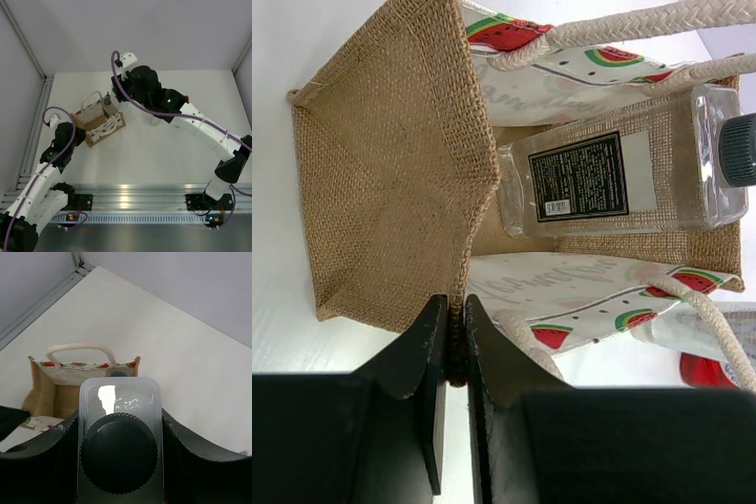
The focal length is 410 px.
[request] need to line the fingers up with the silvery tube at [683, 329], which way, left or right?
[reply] right
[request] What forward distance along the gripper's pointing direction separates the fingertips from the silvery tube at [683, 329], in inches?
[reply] 4.8
